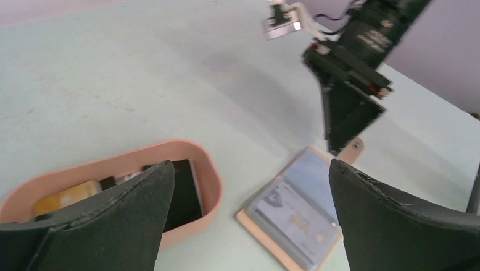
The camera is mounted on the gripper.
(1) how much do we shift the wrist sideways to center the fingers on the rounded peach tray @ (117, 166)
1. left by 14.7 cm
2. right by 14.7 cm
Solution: 1.
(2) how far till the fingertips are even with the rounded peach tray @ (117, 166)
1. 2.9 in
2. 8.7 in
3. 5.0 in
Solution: 1.
